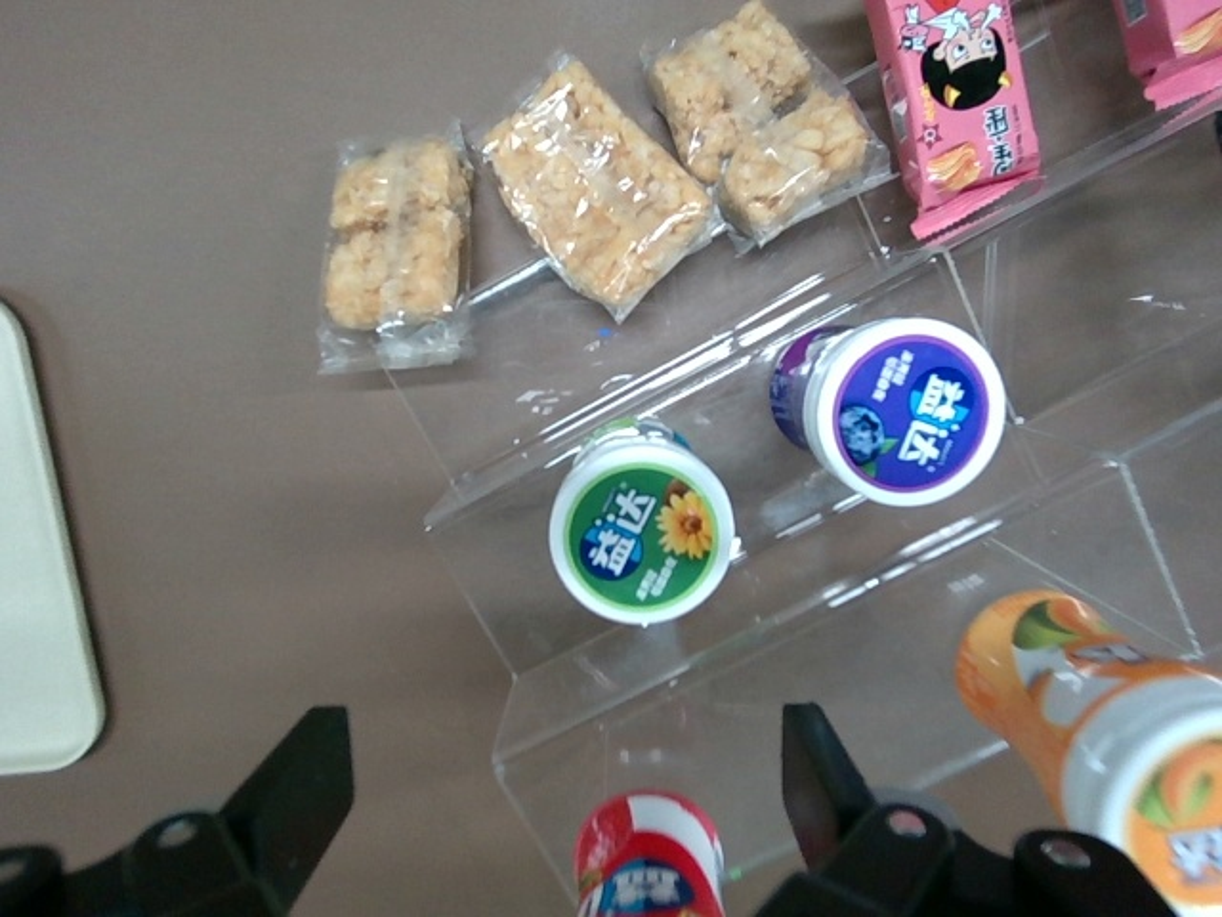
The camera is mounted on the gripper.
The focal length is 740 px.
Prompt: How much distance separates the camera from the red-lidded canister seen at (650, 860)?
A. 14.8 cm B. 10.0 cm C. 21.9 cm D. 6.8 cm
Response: C

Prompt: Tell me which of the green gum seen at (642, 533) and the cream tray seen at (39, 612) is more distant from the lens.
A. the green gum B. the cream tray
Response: B

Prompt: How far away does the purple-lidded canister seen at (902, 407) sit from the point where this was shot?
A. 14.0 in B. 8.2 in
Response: B

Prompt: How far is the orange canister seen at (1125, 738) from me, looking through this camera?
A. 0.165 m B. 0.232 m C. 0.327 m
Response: A

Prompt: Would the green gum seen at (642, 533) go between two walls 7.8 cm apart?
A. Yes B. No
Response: A

